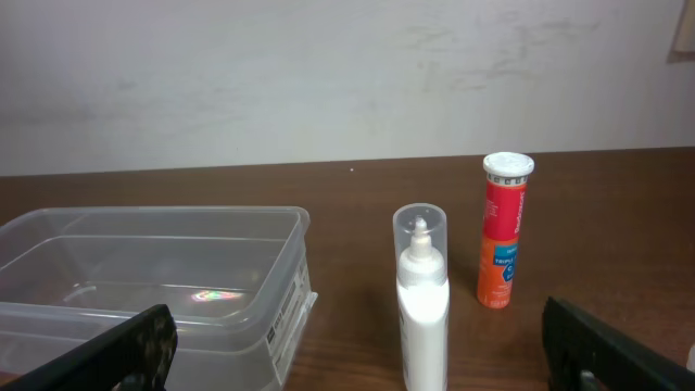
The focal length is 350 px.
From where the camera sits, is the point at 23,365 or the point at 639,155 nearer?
the point at 23,365

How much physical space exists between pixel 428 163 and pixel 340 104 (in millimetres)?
182

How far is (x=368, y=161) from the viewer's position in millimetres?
638

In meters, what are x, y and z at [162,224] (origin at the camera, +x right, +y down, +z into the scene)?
(-0.182, 0.030, 0.351)

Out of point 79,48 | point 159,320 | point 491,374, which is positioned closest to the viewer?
point 159,320

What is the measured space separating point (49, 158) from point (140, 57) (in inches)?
13.97

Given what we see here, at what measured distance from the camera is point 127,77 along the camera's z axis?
64.4 centimetres

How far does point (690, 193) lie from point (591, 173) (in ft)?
0.346

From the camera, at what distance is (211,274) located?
36.9 centimetres

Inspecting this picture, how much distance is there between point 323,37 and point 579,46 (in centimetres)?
38.3

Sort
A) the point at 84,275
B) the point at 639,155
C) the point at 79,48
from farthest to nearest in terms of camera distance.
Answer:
the point at 79,48 → the point at 639,155 → the point at 84,275

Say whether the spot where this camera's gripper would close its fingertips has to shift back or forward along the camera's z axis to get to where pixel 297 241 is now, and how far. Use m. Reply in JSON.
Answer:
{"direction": "forward", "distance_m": 0.184}

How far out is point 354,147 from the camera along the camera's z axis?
64.1 cm

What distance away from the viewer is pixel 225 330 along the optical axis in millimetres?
210

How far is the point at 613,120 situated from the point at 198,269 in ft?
2.091

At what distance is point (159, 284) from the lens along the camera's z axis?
395 millimetres

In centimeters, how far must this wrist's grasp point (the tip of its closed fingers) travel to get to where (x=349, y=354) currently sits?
21.7

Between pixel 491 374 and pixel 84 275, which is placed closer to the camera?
pixel 491 374

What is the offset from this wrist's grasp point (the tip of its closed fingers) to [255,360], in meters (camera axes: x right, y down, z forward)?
(-0.058, 0.074, 0.135)

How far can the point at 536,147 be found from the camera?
1.936ft

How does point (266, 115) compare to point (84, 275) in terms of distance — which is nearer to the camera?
point (84, 275)

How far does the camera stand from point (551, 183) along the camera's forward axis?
0.491 m

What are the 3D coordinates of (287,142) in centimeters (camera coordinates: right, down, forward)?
(-10.6, -9.6, 65.8)

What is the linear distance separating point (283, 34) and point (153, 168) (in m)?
0.400

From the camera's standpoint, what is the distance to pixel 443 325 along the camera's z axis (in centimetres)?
20.7

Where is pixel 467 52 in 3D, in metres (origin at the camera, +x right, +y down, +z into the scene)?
(0.189, -0.217, 0.539)

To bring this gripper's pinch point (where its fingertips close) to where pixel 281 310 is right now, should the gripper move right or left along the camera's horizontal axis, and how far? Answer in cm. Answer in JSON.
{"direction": "left", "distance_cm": 4.5}
